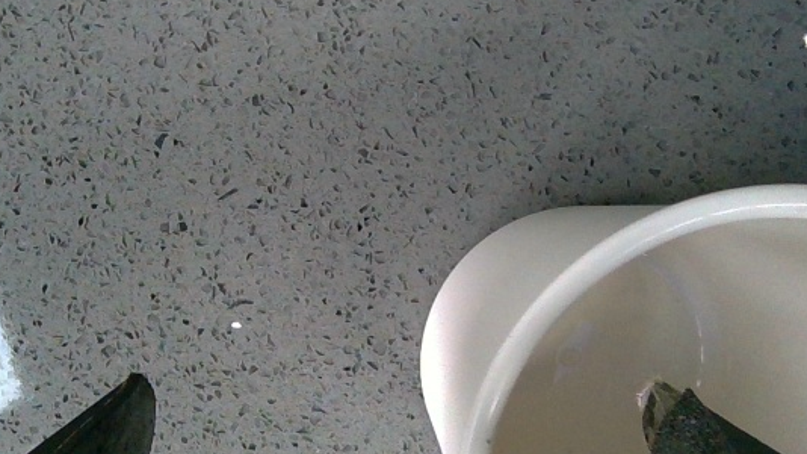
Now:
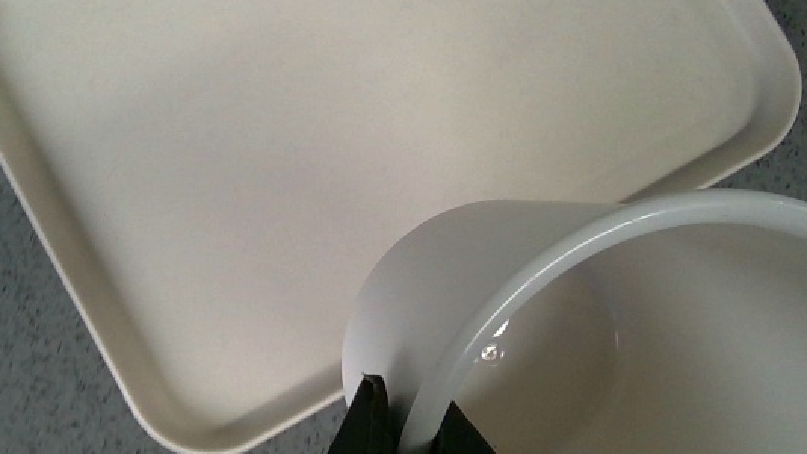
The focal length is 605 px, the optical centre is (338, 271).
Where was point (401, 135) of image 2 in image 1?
out of view
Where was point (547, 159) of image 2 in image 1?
out of view
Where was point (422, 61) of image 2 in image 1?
out of view
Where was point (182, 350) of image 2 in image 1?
out of view
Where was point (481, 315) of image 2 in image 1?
moved
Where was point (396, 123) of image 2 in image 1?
out of view
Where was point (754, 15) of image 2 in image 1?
out of view
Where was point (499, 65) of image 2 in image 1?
out of view
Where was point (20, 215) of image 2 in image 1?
out of view
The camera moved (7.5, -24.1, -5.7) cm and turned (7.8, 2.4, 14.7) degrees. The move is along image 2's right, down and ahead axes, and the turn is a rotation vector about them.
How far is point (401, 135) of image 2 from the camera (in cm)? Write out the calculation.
Same point in image 1: out of view, so can't triangulate
Depth: about 25.2 cm
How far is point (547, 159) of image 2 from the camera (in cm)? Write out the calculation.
Same point in image 1: out of view, so can't triangulate
Depth: about 25.1 cm
